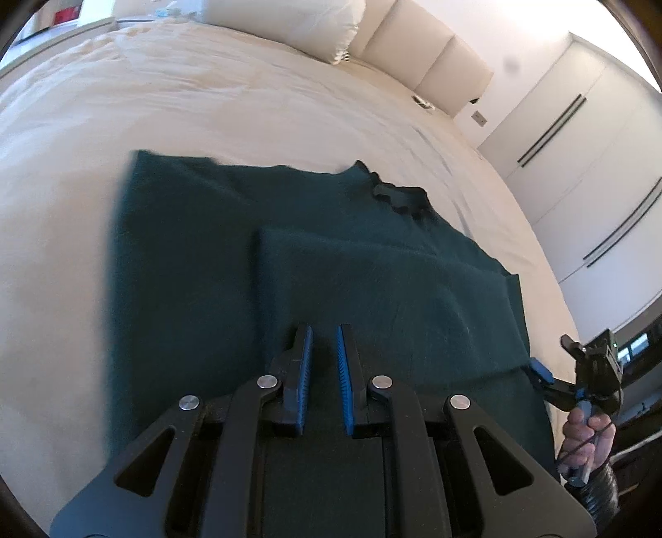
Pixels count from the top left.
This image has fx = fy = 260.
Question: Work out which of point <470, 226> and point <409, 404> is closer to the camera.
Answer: point <409, 404>

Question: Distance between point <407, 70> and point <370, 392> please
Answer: roughly 2.028 m

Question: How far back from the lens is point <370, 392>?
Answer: roughly 0.075 m

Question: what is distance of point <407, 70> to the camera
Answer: roughly 1.375 m

